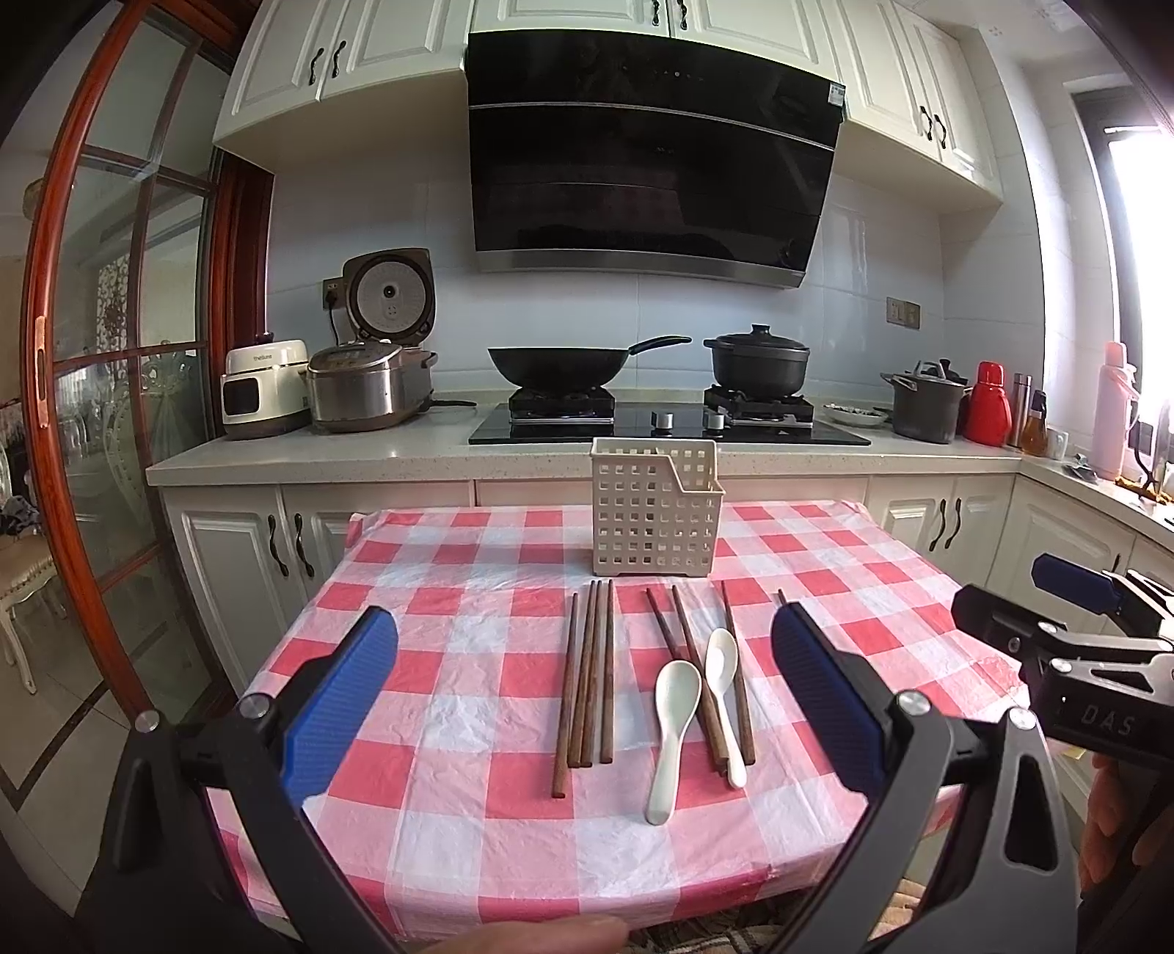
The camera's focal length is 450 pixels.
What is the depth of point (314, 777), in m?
0.063
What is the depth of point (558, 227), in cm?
100.0
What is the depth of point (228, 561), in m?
0.741
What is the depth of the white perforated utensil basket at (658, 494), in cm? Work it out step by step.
Actual size ≈ 14.2 cm
Edges: (593, 506), (720, 507)
Size in the image = √((720 - 593)² + (507 - 506)²) = 127 px
Distance = focal length × actual size / size in the image = 450 × 14.2 / 127 = 50.3 cm
